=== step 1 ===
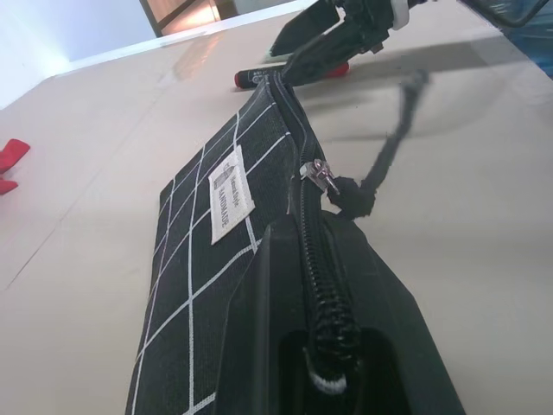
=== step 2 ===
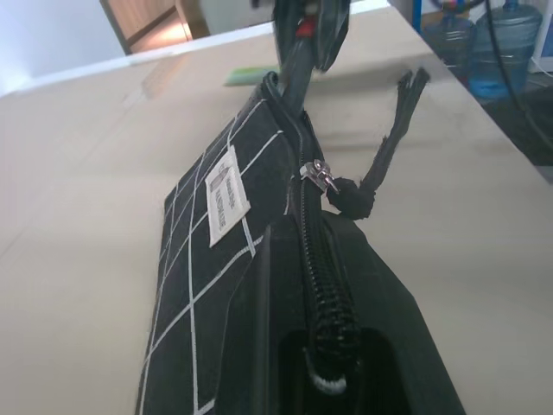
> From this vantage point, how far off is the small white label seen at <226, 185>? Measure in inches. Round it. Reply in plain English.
It's roughly 7 inches from the lens.
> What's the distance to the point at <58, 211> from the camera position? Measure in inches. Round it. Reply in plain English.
Maybe 12 inches.
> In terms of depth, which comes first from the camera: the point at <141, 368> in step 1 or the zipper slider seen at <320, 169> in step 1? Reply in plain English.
The zipper slider seen at <320, 169> in step 1 is nearer.
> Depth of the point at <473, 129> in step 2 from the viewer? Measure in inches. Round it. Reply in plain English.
Its depth is about 10 inches.
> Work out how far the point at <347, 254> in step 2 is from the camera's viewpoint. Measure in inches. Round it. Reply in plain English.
3 inches.
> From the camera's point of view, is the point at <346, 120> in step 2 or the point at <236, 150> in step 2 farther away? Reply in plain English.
That's the point at <346, 120> in step 2.
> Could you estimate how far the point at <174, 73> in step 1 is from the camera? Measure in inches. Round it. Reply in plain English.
The point at <174, 73> in step 1 sits about 20 inches away.
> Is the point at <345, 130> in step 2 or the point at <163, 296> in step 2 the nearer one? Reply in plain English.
The point at <163, 296> in step 2 is closest.
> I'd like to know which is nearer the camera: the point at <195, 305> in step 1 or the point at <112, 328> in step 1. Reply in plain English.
I'd say the point at <195, 305> in step 1.
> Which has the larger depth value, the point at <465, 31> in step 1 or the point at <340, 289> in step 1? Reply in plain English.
I'd go with the point at <465, 31> in step 1.
